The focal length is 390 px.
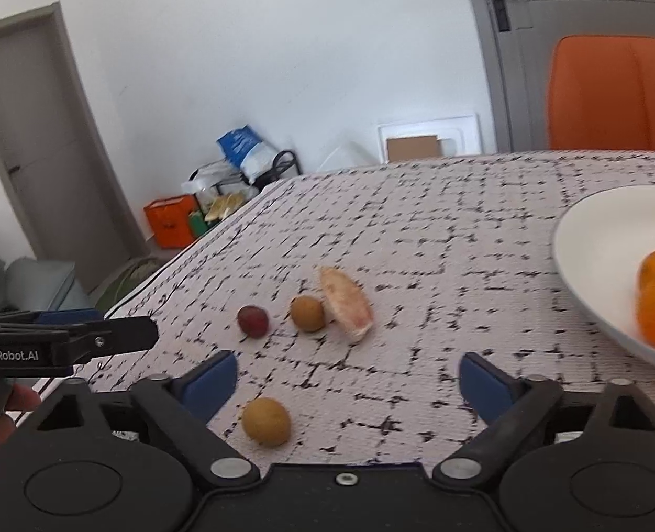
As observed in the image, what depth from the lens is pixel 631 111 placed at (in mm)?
536

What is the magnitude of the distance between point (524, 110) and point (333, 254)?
1476 mm

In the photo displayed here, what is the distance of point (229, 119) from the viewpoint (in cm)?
202.8

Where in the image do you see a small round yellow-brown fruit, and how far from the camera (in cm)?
(266, 422), 18.8 cm

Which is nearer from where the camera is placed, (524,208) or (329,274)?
(329,274)

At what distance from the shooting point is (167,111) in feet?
7.011

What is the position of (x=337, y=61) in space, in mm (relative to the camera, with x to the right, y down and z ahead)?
(37, -942, 1632)

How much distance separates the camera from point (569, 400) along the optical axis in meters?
0.074

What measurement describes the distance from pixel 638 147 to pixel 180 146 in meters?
2.336

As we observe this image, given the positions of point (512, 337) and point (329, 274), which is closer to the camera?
point (512, 337)

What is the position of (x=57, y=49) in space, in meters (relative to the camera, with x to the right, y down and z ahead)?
(-1.867, -1.459, 1.885)

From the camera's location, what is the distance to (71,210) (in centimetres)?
219.4

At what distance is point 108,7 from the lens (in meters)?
1.848

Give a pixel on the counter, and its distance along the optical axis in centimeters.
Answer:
[441,231], 33.5 centimeters

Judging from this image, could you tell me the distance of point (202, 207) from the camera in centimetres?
221.1

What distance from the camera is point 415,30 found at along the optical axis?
141.2 cm

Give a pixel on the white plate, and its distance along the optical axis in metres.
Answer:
[592, 241], 0.230 metres

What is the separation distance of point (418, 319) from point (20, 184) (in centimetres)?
258.8

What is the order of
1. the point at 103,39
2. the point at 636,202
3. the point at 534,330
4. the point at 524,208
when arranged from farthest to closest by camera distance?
the point at 103,39
the point at 524,208
the point at 636,202
the point at 534,330

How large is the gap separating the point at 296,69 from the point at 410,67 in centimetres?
55.8
